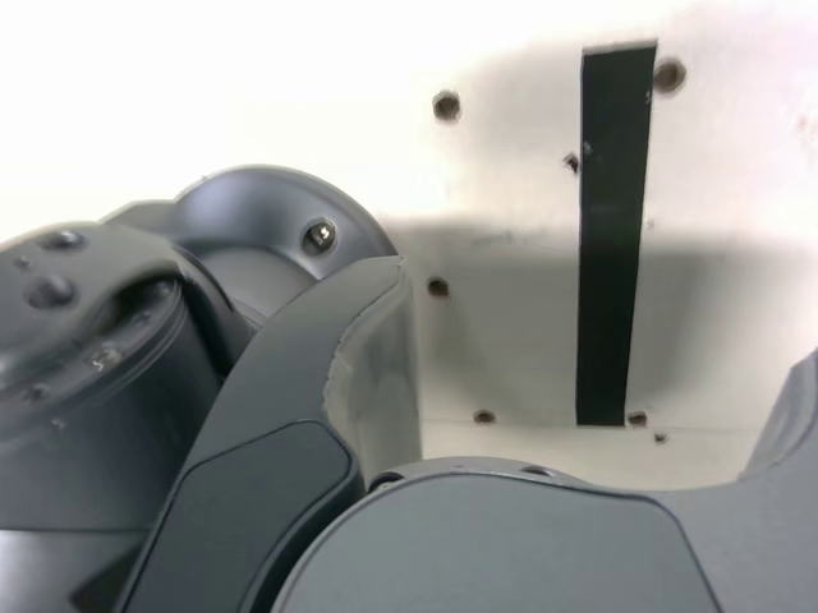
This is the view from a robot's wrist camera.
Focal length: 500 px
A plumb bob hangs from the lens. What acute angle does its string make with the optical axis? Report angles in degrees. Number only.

35

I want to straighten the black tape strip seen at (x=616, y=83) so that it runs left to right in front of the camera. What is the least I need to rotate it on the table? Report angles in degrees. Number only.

81

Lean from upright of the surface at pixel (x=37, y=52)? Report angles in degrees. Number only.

90

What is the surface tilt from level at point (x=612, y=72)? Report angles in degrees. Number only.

0

